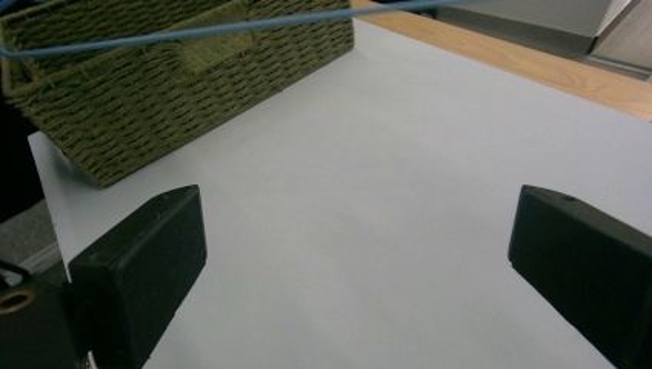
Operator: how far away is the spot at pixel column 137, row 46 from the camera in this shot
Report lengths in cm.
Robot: 31.6cm.
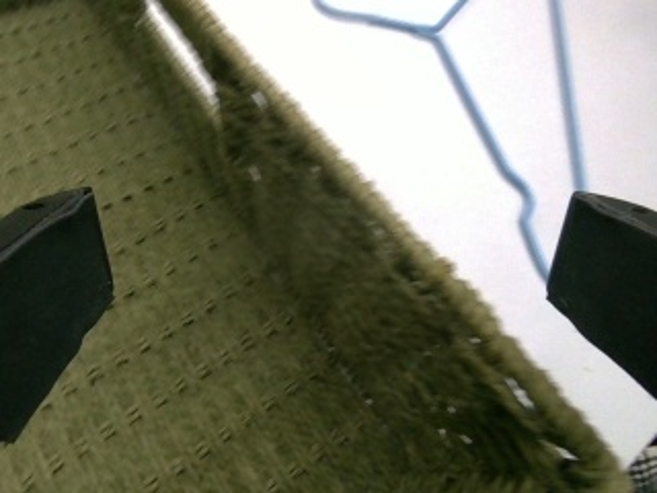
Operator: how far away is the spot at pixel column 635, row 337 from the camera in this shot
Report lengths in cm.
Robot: 7.4cm.
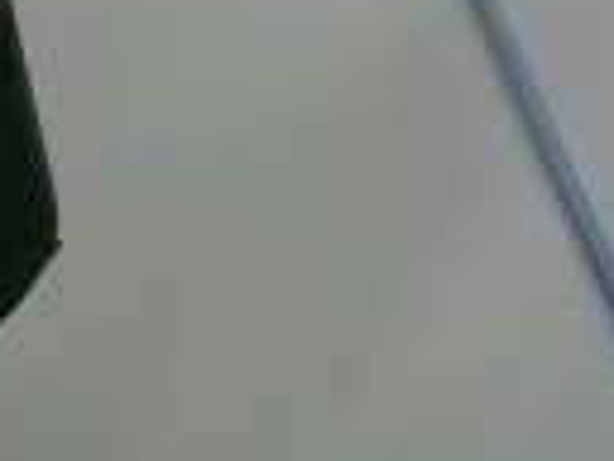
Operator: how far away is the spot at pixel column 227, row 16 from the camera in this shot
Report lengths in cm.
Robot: 25.2cm.
